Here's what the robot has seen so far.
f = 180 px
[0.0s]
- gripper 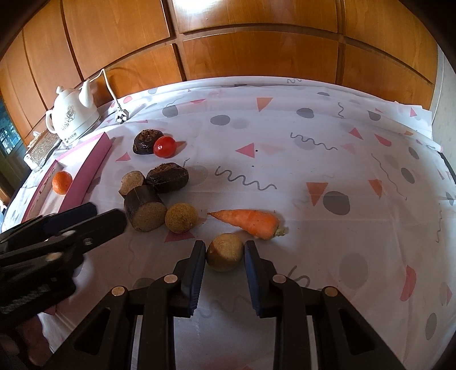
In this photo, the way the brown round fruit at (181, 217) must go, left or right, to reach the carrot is right.
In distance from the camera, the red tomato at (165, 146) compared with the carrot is farther.
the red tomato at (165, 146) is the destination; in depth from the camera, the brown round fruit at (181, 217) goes farther
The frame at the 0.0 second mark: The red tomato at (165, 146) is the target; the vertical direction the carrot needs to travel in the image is up.
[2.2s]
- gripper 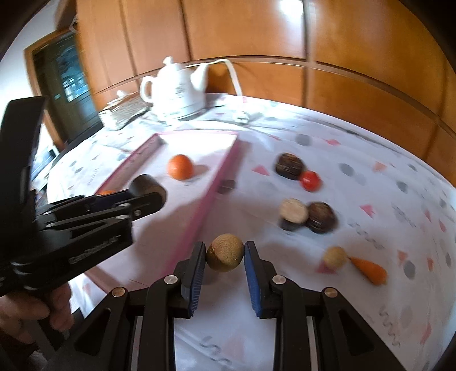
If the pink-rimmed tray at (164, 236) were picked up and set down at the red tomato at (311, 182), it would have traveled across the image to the right.
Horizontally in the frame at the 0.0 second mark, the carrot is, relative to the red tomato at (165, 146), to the right.
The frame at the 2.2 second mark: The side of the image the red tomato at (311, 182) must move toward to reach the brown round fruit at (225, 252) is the left.
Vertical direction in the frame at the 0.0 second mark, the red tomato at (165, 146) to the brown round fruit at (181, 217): down.
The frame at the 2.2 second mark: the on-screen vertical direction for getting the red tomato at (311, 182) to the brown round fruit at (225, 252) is down
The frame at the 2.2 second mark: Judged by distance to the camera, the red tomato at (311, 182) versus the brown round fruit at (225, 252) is farther.
